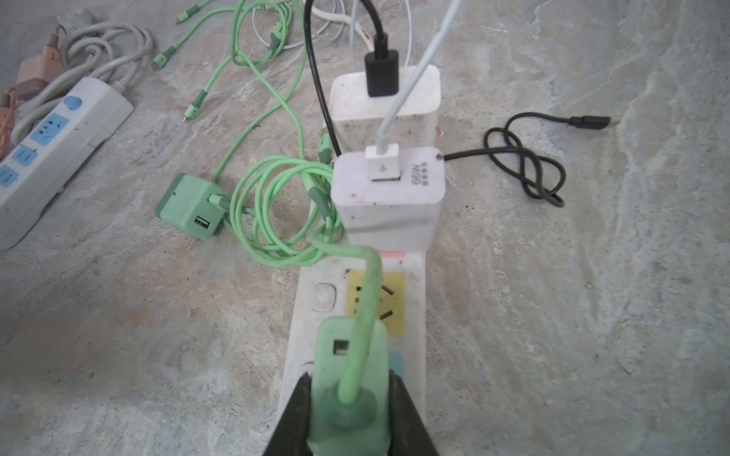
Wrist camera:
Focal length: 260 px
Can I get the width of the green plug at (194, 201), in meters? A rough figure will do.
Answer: About 0.05 meters across.
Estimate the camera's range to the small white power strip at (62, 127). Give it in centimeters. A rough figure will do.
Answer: Approximately 27 centimeters.
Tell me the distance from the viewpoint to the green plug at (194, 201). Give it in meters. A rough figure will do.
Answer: Estimated at 0.20 meters.
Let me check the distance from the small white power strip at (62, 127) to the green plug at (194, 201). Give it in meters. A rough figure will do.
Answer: It's about 0.21 meters.
